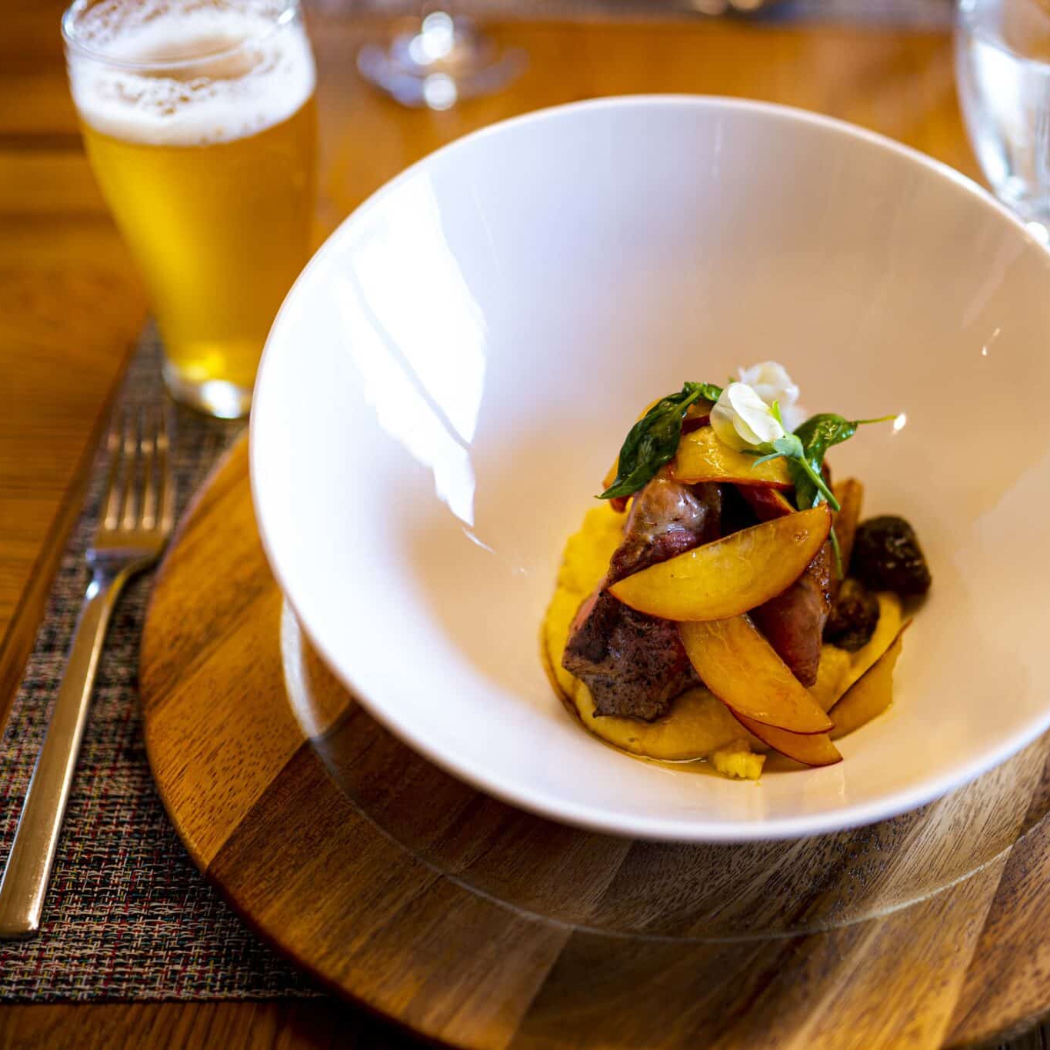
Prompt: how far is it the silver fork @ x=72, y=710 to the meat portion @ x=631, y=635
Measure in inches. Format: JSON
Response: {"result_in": 8}

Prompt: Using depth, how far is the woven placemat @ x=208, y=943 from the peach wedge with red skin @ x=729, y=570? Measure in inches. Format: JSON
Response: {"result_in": 8}

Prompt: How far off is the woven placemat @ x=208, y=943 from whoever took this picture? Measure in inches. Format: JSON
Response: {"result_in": 18}

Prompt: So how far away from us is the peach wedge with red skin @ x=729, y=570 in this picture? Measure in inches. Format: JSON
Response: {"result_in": 18}

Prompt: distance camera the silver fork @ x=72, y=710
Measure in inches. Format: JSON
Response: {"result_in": 20}

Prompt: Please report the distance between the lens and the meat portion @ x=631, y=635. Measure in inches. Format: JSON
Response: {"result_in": 18}

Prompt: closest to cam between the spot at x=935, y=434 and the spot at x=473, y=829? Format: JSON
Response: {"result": "spot at x=473, y=829"}

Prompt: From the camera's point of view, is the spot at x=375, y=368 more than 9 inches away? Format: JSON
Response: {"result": true}

